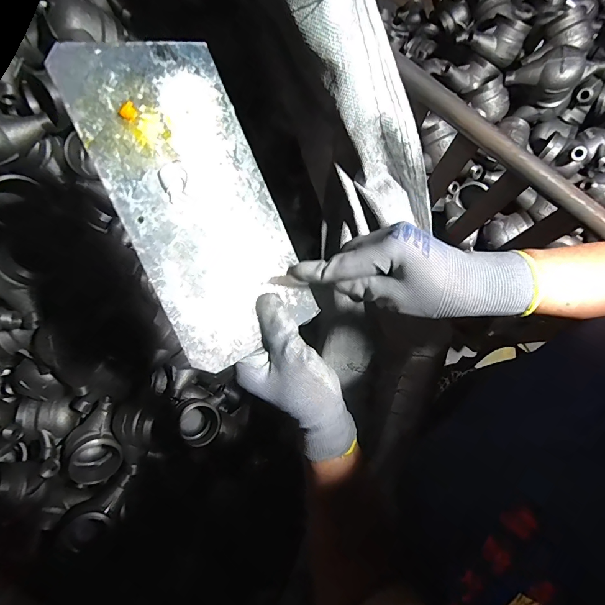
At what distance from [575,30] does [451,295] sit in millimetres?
880

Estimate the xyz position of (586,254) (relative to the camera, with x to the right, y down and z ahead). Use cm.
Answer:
(23.0, -3.9, 29.0)

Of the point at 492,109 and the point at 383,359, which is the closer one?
the point at 383,359

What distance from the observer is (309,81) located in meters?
0.54

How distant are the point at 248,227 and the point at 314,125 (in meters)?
0.34

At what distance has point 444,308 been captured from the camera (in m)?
0.27

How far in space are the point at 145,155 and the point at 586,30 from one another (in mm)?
985

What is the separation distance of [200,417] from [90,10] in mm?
732

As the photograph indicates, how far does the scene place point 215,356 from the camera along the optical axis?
0.27 meters

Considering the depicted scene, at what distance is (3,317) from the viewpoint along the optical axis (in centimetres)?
51.9

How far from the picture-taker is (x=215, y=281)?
275 mm

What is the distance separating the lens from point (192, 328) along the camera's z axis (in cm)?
26.0

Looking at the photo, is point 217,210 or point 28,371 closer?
point 217,210

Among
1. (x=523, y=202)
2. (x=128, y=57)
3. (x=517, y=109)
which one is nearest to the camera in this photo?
(x=128, y=57)

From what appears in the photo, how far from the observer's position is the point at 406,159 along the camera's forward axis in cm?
44.9

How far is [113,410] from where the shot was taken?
666 millimetres

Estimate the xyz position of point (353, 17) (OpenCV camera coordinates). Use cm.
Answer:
(5.1, -28.6, 35.9)

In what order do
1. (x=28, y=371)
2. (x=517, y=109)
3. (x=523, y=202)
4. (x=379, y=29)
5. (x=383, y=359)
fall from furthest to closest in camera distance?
(x=517, y=109)
(x=523, y=202)
(x=28, y=371)
(x=383, y=359)
(x=379, y=29)

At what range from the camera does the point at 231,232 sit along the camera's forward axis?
0.29 metres

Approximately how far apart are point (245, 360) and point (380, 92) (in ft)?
1.09

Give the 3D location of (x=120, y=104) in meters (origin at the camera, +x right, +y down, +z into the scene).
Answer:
(-0.126, -0.138, 0.249)

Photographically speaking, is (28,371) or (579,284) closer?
(579,284)

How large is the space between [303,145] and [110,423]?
612mm
